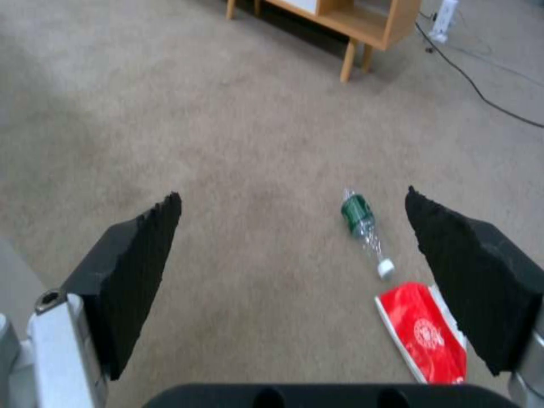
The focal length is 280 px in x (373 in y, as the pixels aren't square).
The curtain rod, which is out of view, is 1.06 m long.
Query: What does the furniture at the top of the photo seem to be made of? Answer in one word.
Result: Wood
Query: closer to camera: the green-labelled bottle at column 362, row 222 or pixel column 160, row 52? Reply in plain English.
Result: Pretty sure it's the green-labelled bottle at column 362, row 222.
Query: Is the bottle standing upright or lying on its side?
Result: Lying on its side
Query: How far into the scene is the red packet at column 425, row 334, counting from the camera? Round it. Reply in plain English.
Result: It's about 48 centimetres away.
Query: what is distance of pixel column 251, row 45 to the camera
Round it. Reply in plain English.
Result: Roughly 129 centimetres from the viewpoint.
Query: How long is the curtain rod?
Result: 1.06 m
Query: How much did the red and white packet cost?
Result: I can't tell the packet's price from the photo.
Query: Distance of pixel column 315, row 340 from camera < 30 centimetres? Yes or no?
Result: No
